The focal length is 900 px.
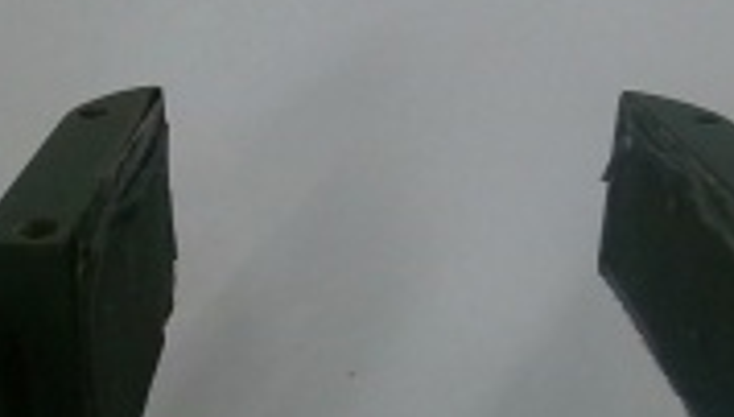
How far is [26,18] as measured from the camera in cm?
15.8

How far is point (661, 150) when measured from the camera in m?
0.100

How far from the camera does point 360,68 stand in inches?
6.56

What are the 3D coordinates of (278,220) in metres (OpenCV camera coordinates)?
(-0.016, 0.002, 0.157)

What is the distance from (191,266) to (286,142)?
28 mm

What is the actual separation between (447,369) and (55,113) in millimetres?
81

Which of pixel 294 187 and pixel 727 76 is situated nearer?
pixel 294 187

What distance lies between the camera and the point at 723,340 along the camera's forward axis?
3.47 inches

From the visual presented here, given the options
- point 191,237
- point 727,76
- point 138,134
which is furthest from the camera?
point 727,76

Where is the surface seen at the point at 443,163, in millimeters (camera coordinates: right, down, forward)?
(14, -8, 165)

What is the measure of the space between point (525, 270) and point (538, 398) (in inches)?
0.88

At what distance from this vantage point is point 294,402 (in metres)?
0.149

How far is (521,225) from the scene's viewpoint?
0.164 meters

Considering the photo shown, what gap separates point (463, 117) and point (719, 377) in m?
0.087

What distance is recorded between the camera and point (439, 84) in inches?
6.64

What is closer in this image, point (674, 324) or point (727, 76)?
point (674, 324)

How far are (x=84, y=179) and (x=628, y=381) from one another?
11.0 centimetres

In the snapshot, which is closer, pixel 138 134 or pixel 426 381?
pixel 138 134

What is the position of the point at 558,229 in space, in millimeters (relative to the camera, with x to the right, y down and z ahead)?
(35, 4, 165)

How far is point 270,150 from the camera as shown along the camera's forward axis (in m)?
0.160

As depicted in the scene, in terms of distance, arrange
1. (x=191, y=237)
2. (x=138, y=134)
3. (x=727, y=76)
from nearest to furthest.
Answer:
(x=138, y=134) → (x=191, y=237) → (x=727, y=76)

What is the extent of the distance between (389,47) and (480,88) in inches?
0.74

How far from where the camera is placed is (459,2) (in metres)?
0.174
